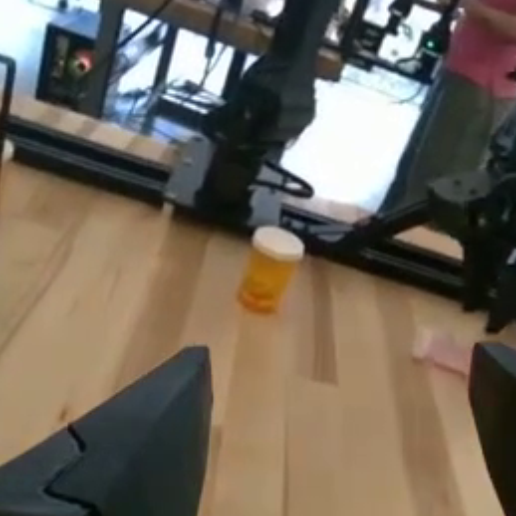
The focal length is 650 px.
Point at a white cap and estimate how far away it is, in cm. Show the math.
Pixel: (277, 244)
Endpoints: (255, 232), (303, 256)
Apparent size = sqrt((303 - 255)^2 + (256 - 232)^2) = 54 px
True size ≈ 4.8 cm
Distance from the camera = focal length * true size / apparent size = 650 * 4.8 / 54 = 57.8 cm
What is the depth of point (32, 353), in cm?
44.0
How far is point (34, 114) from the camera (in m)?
0.786
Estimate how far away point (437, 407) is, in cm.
54.6
